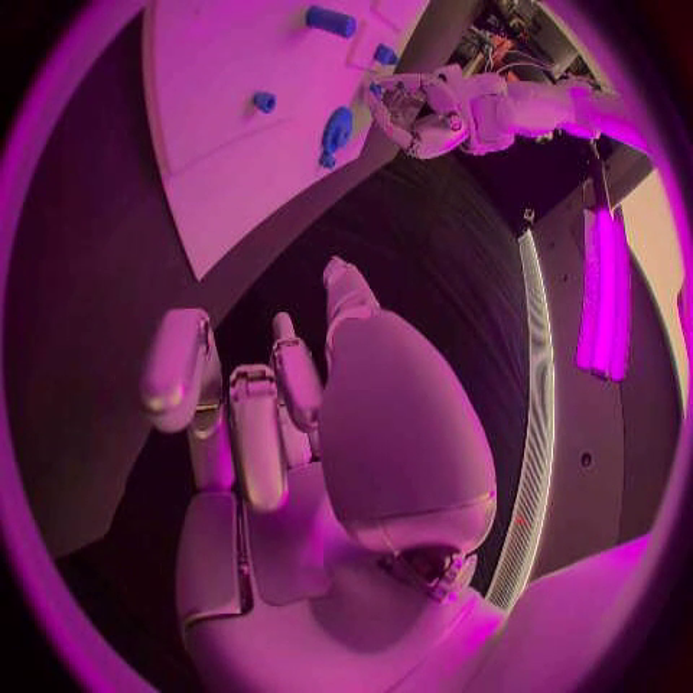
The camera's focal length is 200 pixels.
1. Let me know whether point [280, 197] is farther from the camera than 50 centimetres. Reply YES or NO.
NO
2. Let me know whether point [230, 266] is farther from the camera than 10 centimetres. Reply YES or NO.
YES
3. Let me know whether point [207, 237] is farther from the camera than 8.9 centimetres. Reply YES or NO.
YES
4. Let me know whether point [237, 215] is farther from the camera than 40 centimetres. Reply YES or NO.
NO
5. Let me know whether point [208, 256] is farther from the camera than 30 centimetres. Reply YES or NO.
NO
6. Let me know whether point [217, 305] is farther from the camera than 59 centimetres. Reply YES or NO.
NO
